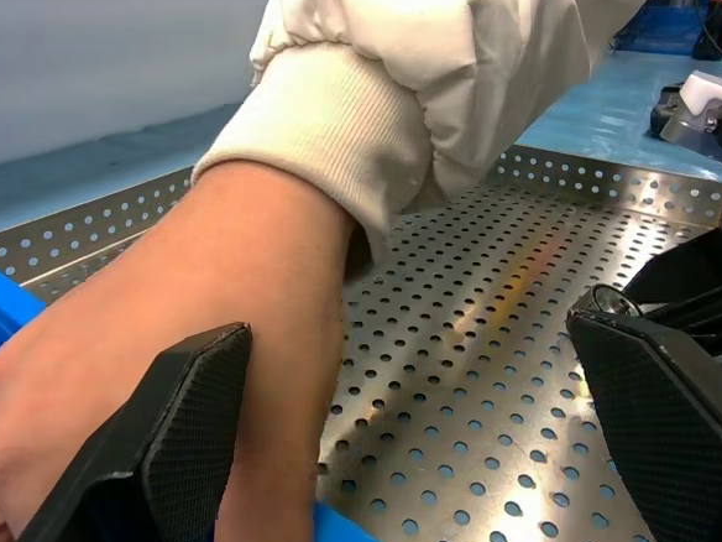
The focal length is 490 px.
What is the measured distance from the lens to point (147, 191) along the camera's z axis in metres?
0.375

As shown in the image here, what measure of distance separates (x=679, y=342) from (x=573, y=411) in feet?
0.589

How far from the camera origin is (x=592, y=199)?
0.435 m

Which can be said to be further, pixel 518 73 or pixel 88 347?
pixel 518 73

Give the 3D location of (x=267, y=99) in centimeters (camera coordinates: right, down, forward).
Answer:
(-2.9, -5.3, 14.8)

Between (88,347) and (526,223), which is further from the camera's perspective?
(526,223)

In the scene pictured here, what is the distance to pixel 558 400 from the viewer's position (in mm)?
244

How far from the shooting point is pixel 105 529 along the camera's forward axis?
0.194 feet

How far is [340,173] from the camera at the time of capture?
137 millimetres

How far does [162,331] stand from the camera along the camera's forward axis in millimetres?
104

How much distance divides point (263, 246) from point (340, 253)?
0.026 metres

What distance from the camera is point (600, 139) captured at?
56.4cm

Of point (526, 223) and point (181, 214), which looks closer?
point (181, 214)

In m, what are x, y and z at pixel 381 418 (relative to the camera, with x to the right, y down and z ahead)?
(0.010, 0.071, 0.233)

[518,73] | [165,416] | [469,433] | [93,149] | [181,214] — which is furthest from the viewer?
[93,149]

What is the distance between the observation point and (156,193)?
0.382 m

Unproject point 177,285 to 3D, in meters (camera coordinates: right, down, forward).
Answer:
(-0.042, 0.003, 0.111)

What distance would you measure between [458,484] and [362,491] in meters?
0.041

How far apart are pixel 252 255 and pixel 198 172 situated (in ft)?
0.154

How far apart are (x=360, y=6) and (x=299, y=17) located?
22 mm

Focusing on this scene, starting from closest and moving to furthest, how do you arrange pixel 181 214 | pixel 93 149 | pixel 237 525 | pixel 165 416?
pixel 165 416 < pixel 237 525 < pixel 181 214 < pixel 93 149

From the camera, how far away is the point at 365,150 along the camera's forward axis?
0.143 meters

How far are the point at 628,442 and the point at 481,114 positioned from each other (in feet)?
0.364
